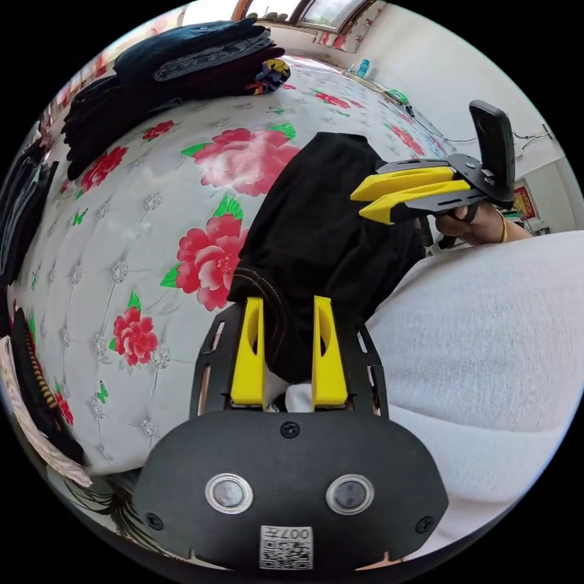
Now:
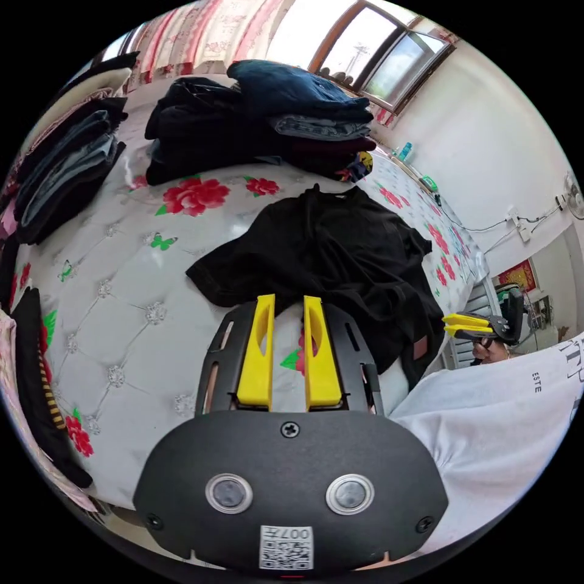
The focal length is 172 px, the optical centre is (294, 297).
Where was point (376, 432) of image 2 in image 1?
on the gripper
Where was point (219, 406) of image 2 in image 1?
on the gripper
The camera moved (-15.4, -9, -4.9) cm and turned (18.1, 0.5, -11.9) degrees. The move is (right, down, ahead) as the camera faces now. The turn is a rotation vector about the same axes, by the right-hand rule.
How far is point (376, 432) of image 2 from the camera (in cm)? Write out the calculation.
Match in image 1: it moves with the camera, so can't triangulate
Depth ≈ 4.4 cm
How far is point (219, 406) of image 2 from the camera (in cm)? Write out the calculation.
Match in image 1: it moves with the camera, so can't triangulate
Depth ≈ 5.6 cm
